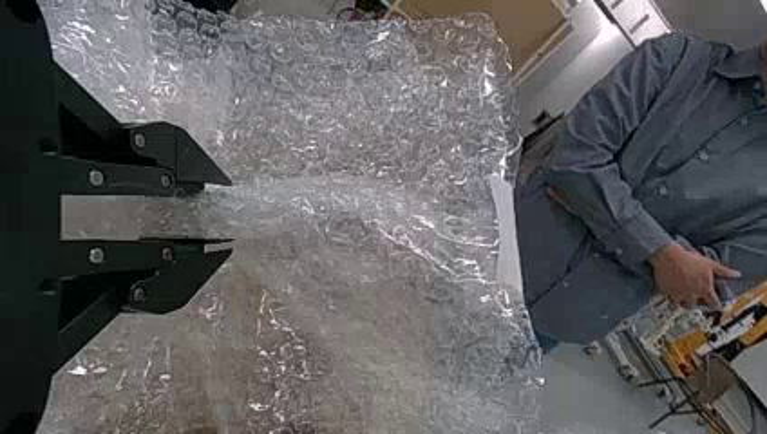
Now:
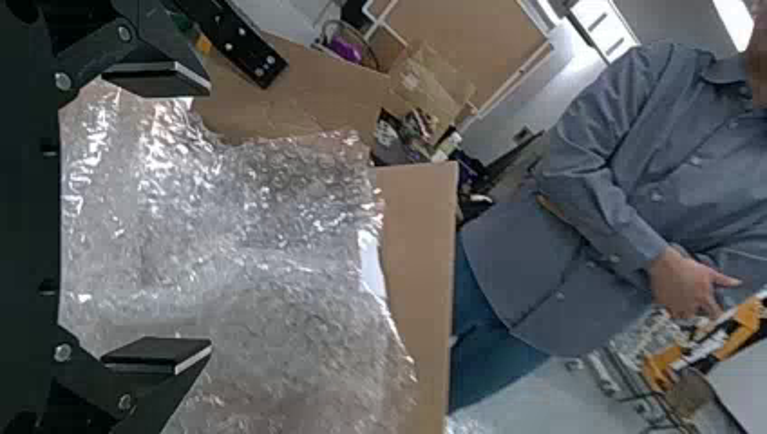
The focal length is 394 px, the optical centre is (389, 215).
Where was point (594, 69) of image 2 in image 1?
[616, 49]
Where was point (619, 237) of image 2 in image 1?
[623, 231]
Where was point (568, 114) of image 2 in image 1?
[580, 109]
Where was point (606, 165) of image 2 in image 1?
[614, 160]
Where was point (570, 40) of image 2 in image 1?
[592, 18]
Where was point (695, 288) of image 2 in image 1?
[697, 279]
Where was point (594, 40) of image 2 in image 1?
[616, 18]
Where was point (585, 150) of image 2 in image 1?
[593, 145]
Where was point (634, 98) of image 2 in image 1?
[645, 94]
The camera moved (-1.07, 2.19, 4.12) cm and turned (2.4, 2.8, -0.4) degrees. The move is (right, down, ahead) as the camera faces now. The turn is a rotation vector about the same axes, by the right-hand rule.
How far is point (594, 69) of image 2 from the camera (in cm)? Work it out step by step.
Same point in image 1: (616, 49)
Lens distortion: small
With the camera's turn undone = (616, 49) rotated by (-2.4, -2.8, 0.4) degrees = (589, 74)
Shift in x = 589 - 594 = -5 px, too small to triangulate
Depth by eye ≈ 425.7 cm
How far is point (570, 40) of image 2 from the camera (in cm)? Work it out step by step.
Same point in image 1: (592, 18)
Lens distortion: small
With the camera's turn undone = (592, 18) rotated by (-2.4, -2.8, 0.4) degrees = (566, 44)
Shift in x = 566 - 570 = -4 px, too small to triangulate
Depth by eye ≈ 414.3 cm
